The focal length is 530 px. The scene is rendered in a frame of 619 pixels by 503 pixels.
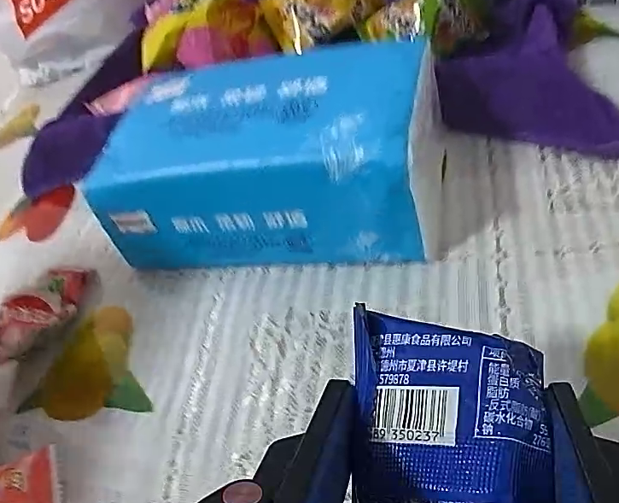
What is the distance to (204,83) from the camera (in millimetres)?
244

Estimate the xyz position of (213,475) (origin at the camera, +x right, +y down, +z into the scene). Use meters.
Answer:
(-0.039, 0.080, 0.178)

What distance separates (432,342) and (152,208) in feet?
0.518

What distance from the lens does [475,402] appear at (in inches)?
3.68

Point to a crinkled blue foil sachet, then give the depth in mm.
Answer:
(452,436), 91 mm

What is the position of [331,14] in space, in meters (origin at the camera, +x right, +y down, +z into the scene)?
(0.008, -0.156, 0.326)

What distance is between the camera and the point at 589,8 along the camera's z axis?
0.987 feet

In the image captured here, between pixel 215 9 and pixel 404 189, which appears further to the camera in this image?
pixel 215 9

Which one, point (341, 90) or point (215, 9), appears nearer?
point (341, 90)

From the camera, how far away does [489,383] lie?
95 mm

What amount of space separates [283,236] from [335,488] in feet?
0.449

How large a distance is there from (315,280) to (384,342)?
11.4cm

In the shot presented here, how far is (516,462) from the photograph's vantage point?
0.282 feet

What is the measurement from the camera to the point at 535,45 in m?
0.244

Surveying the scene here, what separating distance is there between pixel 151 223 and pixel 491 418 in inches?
7.17

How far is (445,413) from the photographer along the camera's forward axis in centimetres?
9.4

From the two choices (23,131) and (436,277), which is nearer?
(436,277)

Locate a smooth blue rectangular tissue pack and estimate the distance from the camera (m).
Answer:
(269, 176), 0.196 m

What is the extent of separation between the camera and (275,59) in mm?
240
